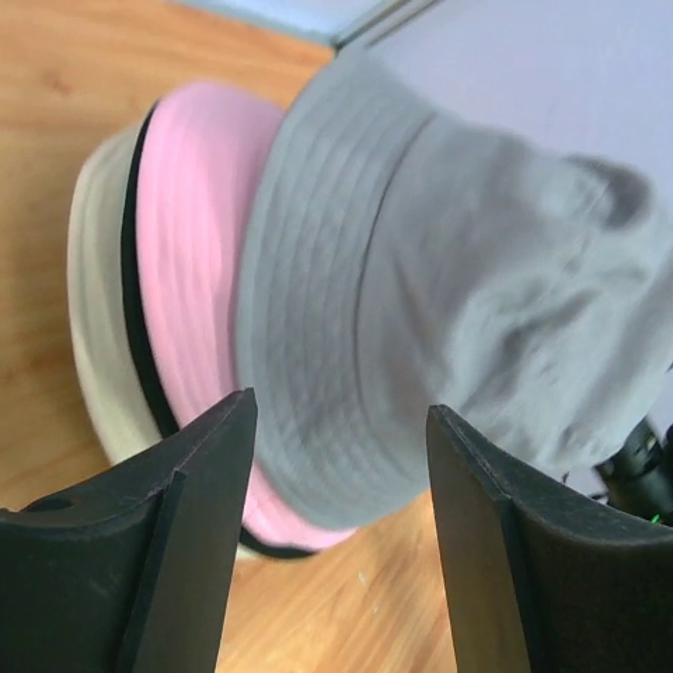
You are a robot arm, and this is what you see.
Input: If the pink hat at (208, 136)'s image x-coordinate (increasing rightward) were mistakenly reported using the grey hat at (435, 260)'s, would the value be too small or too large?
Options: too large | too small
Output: too large
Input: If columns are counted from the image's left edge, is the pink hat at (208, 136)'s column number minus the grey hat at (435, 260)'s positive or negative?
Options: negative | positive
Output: negative
